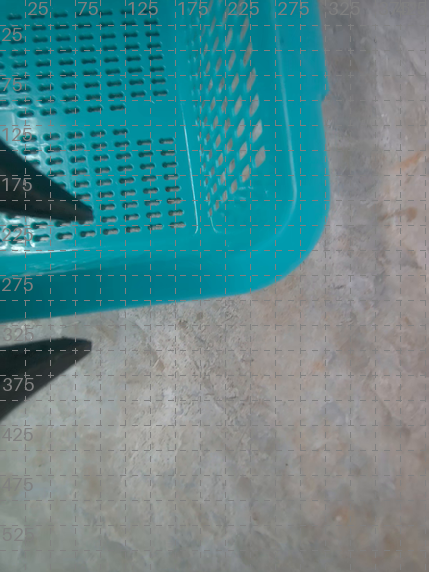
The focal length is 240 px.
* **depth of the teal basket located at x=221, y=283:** 0.09 m
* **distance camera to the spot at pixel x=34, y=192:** 0.07 m
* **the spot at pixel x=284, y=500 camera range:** 0.18 m
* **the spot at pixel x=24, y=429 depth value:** 0.17 m
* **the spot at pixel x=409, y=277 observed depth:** 0.19 m
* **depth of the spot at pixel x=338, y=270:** 0.18 m
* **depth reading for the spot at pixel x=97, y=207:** 0.17 m
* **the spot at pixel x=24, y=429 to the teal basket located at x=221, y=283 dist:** 0.19 m
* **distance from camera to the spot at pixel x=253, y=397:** 0.18 m
